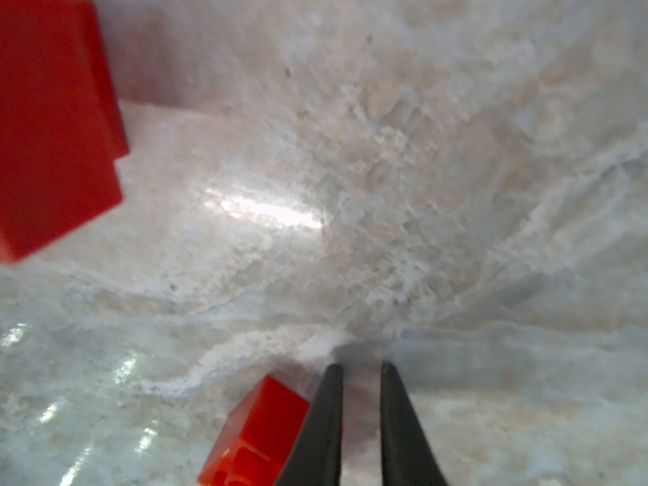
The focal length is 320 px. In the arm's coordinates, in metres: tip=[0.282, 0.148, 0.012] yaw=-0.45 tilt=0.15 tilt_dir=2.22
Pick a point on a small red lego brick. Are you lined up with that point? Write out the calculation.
Small red lego brick: at (261, 429)
Spot straight below the gripper: (371, 375)
Offset right in the image ≈ -0.030 m
Offset up in the image ≈ -0.010 m
Image right, in the arm's axes = (cos(yaw), sin(yaw)) = (cos(-0.45), sin(-0.45)) = (0.900, -0.435)
Image up, in the arm's axes = (-sin(yaw), cos(yaw)) = (0.435, 0.900)
Move = offset right · image right + offset up · image up = -0.030 · (0.900, -0.435) + (-0.010) · (0.435, 0.900) = (-0.031, 0.004) m
New position = tip + move = (0.282, 0.148) + (-0.031, 0.004) = (0.251, 0.152) m
Length of the move = √((-0.031)² + 0.004²) = 0.031 m
Lined up (within 0.02 m)? 0.031 ≥ 0.02, so no
